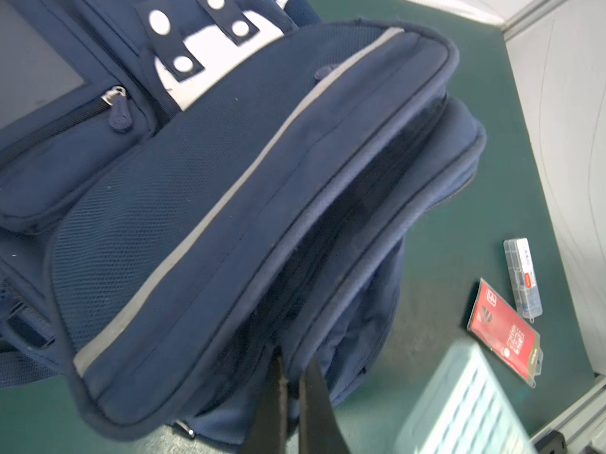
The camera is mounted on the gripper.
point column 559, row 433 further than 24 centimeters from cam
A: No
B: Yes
B
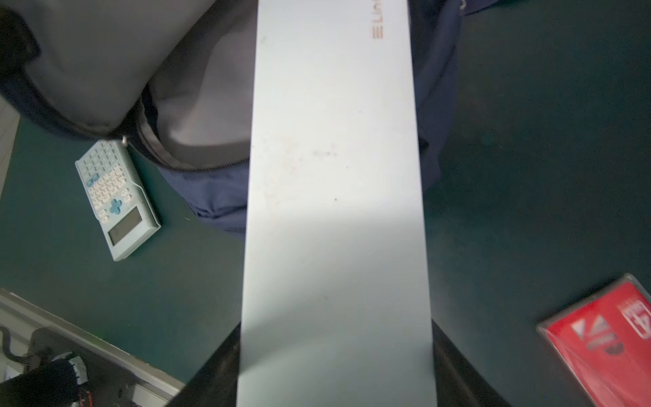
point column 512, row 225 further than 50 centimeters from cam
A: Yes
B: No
B
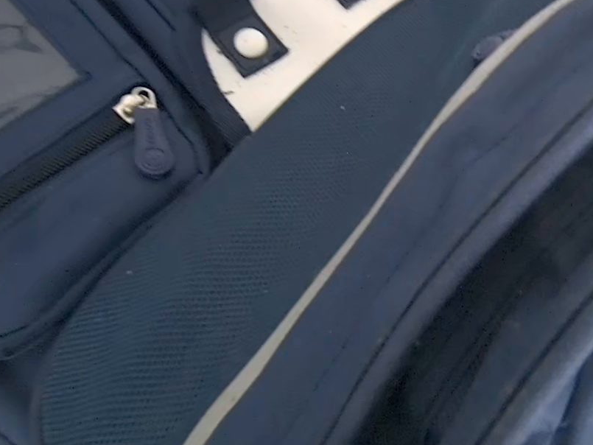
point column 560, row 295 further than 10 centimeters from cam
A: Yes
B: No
B
